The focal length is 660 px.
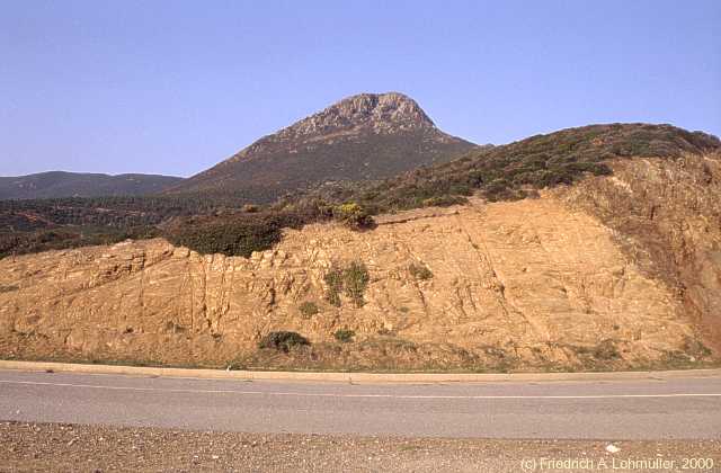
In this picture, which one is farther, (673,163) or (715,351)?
(673,163)

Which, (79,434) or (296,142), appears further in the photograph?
(296,142)

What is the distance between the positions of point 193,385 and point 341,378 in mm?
3132

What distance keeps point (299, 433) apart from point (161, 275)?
39.8 ft

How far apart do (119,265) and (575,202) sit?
608 inches

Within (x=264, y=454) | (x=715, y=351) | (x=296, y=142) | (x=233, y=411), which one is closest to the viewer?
(x=264, y=454)

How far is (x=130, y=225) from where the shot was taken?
123 feet

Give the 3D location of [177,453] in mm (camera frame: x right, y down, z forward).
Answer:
(-2018, 2390, 7289)

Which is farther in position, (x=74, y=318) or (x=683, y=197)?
(x=683, y=197)

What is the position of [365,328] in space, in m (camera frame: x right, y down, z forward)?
(0.14, 2.54, 18.33)

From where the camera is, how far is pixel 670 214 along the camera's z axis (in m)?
23.7

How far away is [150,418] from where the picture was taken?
9.26m

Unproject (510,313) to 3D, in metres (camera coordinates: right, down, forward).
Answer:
(4.34, 2.23, 19.09)

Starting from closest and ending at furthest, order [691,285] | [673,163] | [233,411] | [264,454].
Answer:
[264,454], [233,411], [691,285], [673,163]

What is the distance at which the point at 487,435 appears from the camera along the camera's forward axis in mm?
8422

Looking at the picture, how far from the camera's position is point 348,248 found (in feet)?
68.4

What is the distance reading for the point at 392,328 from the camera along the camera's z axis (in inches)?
722

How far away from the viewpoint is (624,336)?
59.6 ft

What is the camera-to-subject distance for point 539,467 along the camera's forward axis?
22.7 feet

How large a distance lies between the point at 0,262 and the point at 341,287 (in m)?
10.5

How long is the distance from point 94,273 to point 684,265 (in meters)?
18.8

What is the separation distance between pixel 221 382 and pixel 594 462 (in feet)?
26.4

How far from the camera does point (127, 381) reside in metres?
13.0
